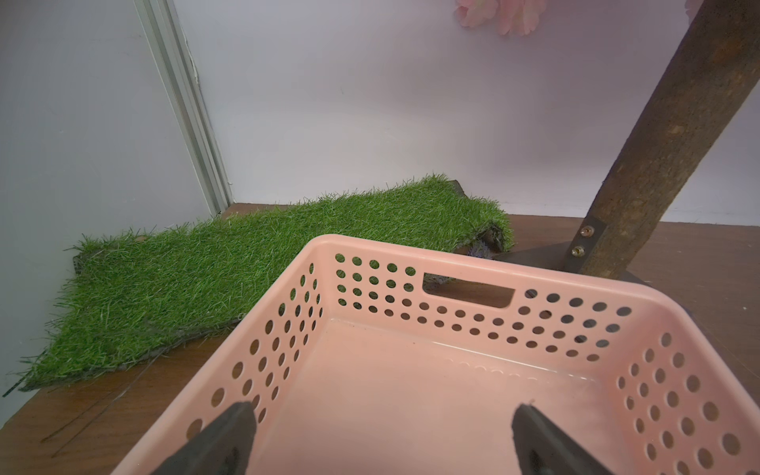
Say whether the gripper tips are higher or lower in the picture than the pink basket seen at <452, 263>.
Lower

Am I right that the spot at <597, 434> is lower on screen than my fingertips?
Yes

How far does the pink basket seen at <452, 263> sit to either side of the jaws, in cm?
Right: 5.8 centimetres

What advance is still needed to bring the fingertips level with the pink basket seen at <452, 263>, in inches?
4.9 inches

